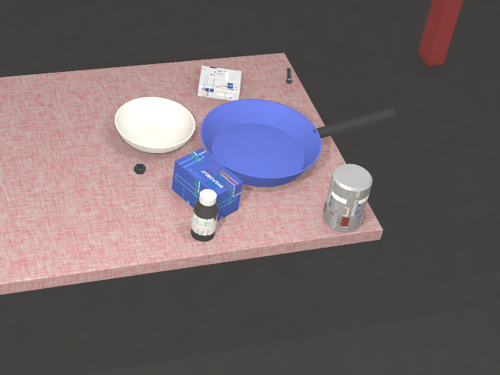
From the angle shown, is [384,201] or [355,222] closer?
[355,222]

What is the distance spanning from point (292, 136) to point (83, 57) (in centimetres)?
131.6

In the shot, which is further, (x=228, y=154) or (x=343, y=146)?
(x=343, y=146)

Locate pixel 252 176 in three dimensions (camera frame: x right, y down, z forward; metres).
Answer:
(0.005, -0.020, 2.147)

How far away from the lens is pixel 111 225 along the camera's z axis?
81.27 inches

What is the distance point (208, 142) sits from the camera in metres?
2.247

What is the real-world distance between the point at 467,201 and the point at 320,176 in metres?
1.067

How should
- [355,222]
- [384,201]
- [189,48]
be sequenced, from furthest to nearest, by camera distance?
[189,48], [384,201], [355,222]

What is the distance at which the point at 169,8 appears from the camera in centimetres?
370.5

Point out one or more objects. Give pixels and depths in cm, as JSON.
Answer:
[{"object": "box", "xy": [219, 83], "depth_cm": 237.6}, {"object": "can", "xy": [347, 197], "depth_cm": 207.1}]

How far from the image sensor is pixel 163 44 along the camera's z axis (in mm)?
3558

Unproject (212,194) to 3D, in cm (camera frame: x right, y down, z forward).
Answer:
(-6.7, 1.2, 201.9)

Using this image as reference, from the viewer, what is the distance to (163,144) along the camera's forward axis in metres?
2.243

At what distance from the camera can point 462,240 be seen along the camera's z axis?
3.076 meters

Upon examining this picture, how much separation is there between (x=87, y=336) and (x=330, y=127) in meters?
0.811

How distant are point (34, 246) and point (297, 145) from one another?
0.586 m

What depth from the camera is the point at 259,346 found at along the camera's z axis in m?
2.710

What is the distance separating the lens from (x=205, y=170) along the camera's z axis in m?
2.098
